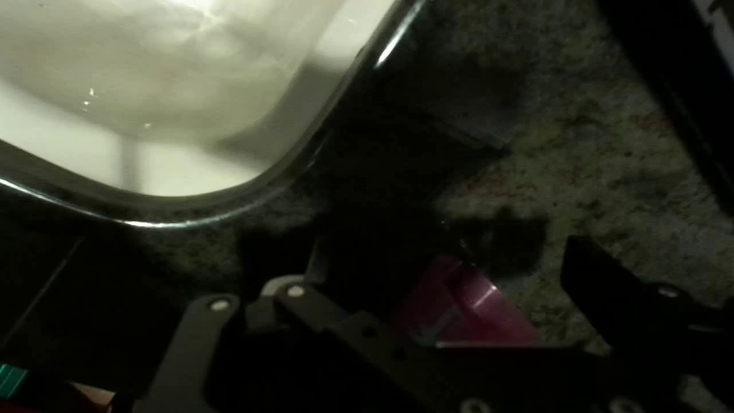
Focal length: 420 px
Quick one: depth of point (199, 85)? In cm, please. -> 18.9 cm
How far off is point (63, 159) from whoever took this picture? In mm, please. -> 172 mm
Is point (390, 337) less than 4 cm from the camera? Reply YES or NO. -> NO
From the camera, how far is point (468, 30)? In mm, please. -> 176 mm
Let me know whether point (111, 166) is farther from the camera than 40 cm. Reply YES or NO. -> NO
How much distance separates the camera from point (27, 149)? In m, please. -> 0.167 m
